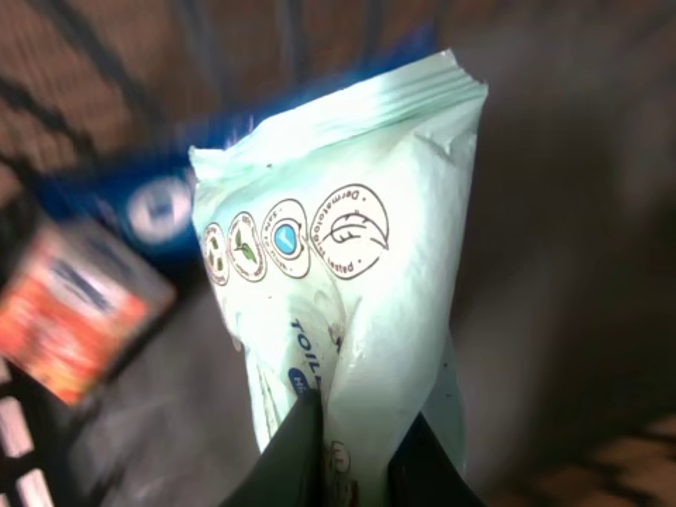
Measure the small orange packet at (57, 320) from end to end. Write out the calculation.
Actual size ≈ 7.3 cm
Edges: (19, 365), (123, 245)
Size in the image = √((123 − 19)² + (365 − 245)²) = 159 px
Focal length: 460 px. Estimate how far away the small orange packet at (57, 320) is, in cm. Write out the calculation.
Depth = focal length × actual size ÷ size in the image = 460 × 7.3 ÷ 159 = 21.1 cm
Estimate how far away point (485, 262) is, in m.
0.257
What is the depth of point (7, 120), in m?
0.183
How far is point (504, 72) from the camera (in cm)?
26.3
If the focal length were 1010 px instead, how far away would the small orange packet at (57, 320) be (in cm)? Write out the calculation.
Depth = focal length × actual size ÷ size in the image = 1010 × 7.3 ÷ 159 = 46.4 cm
